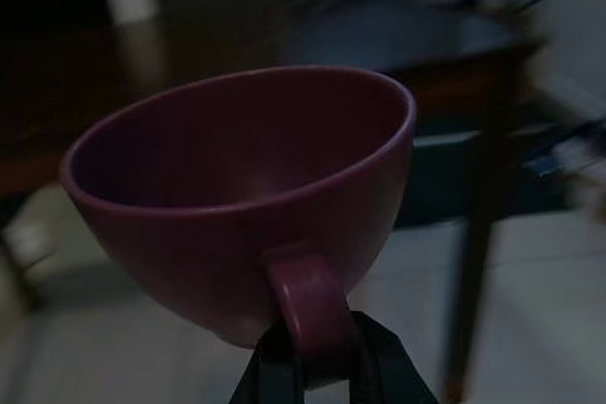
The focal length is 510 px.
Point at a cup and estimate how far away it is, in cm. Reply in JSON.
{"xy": [241, 192], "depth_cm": 17.0}
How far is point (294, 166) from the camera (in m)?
0.17
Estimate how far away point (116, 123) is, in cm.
14.9
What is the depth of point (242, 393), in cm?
8.3
